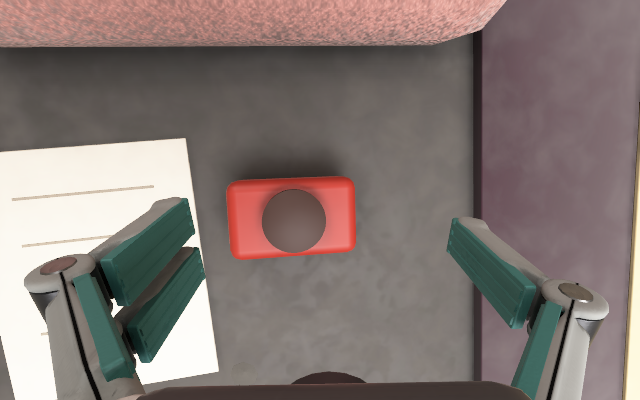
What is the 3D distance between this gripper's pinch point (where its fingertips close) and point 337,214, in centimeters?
14.2

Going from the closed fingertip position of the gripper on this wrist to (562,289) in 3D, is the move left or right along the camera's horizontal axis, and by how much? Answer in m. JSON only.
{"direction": "right", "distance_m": 0.070}

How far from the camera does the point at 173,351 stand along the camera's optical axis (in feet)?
1.055

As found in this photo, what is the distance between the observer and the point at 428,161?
0.342 m

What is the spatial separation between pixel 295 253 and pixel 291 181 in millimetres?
72

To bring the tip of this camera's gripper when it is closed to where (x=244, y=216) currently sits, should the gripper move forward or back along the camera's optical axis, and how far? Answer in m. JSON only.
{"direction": "forward", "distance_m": 0.129}

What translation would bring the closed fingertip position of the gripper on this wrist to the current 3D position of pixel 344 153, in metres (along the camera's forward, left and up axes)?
(0.196, -0.028, 0.073)

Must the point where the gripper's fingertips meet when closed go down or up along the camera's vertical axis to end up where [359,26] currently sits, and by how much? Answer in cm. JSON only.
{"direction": "up", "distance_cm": 16.9}

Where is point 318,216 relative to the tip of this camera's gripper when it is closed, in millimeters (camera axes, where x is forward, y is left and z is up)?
(124, 3, 2)

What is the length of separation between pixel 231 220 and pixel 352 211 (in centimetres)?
11.9

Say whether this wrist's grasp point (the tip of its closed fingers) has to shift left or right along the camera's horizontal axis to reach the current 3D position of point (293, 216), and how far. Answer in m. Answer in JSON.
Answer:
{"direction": "left", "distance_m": 0.026}

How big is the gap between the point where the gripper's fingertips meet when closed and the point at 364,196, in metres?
0.212

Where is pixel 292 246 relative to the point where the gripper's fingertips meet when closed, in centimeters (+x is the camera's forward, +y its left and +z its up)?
(12.4, 2.7, -2.6)

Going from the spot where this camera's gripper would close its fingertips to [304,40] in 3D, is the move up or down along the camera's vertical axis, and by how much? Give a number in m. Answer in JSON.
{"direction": "up", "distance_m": 0.166}

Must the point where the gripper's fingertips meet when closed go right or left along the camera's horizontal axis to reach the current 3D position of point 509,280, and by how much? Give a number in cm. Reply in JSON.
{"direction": "right", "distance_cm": 6.1}

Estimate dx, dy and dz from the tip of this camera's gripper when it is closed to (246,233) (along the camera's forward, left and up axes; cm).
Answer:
(13.1, 7.2, -1.5)

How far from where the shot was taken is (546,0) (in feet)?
1.059

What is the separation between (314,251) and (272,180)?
3.24 inches

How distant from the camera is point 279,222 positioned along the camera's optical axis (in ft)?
0.819

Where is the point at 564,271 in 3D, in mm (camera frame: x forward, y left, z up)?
(362, -324, -95)
